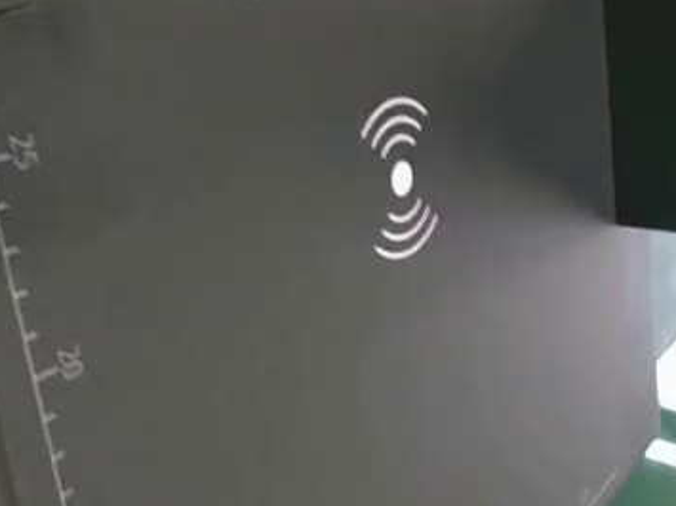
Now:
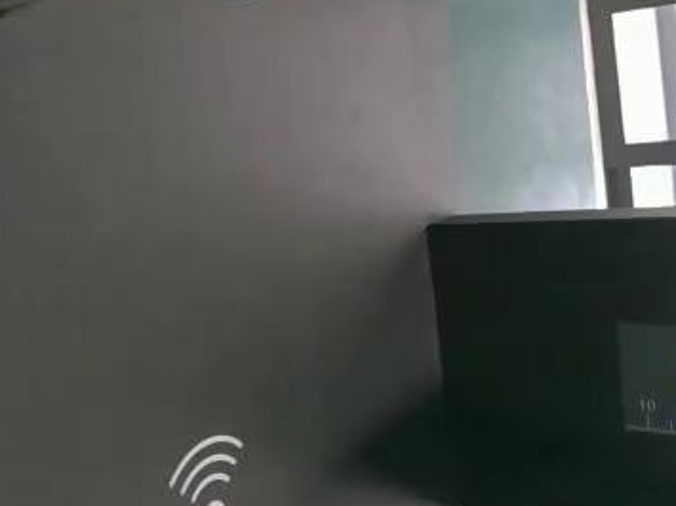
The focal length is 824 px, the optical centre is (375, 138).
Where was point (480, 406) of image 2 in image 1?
[649, 120]
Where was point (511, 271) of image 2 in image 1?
out of view
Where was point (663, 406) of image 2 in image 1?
out of view
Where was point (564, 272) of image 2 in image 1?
out of view
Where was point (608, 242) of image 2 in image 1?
out of view
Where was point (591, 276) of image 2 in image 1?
out of view
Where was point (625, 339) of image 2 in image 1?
out of view
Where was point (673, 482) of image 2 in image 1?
out of view
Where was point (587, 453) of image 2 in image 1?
out of view
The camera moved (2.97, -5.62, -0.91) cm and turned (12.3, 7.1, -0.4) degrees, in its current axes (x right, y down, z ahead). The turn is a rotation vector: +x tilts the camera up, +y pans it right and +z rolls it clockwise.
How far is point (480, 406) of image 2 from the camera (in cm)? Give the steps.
Match in image 1: (649, 120)
Lens distortion: small
Corrected for the turn = (649, 120) rotated by (-12.3, -7.1, 0.4) degrees = (543, 298)
Shift in y = 298 - 406 = -108 px
Pixels from centre = 298 - 138 = 160 px
Depth = (focal length * move down - pixels from centre * move ahead) / shift = (824 * (-5.62) - 160 * (-0.91)) / (-108) = (-4630.88 - (-145.6)) / (-108) = -4485.28 / (-108) = 41.5 cm
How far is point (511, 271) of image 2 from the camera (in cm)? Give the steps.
Match in image 1: out of view, so can't triangulate
Depth ~ 40.0 cm
